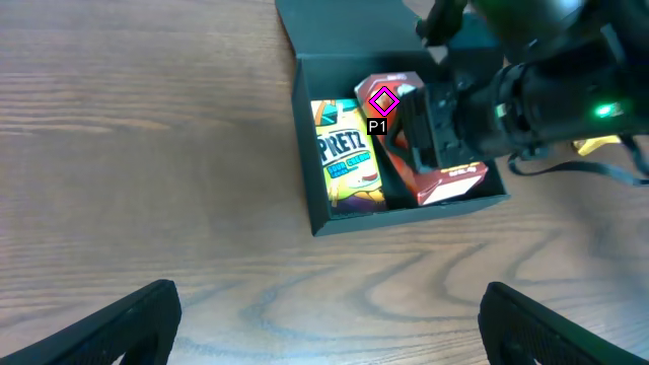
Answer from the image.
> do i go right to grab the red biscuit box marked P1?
yes
